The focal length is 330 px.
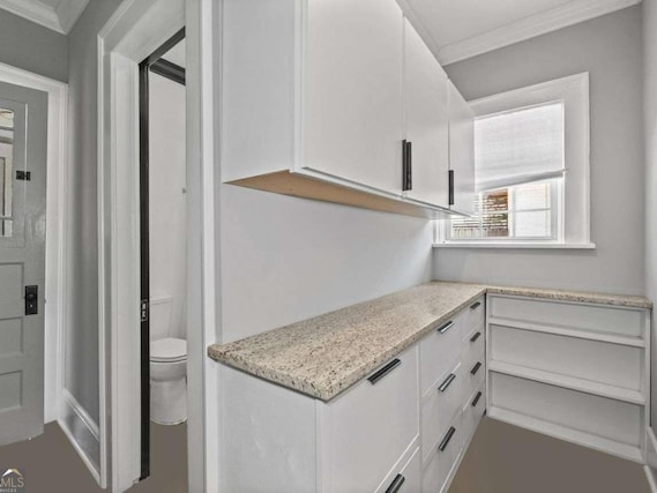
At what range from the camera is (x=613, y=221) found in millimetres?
2176

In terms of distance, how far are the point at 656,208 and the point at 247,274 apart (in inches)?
84.0

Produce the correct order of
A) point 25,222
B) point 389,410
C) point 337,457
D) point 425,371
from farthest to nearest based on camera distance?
1. point 25,222
2. point 425,371
3. point 389,410
4. point 337,457

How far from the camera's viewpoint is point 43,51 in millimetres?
2046

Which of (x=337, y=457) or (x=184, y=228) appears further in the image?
(x=184, y=228)

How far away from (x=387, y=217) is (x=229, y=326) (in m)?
1.32

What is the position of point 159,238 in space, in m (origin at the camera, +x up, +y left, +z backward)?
(0.07, 1.40, -2.69)

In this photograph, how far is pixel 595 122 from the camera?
2.22m

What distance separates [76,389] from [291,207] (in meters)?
1.87

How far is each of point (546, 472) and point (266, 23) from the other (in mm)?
2460

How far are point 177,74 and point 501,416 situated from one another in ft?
11.7

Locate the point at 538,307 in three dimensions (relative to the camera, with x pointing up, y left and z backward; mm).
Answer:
(-413, -1413, -2249)

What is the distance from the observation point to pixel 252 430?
985 millimetres

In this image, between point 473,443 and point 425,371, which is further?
point 473,443

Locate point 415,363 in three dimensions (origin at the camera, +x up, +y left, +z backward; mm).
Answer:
(-441, -326, -1249)

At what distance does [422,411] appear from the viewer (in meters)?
1.28

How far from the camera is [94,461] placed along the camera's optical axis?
1.74m

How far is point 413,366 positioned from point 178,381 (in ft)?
5.60

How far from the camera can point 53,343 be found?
7.01 ft

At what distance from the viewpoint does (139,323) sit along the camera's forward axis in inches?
64.3

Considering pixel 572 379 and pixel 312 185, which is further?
pixel 572 379

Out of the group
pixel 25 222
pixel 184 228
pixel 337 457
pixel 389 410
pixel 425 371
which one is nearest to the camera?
pixel 337 457

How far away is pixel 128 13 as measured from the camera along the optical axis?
55.5 inches
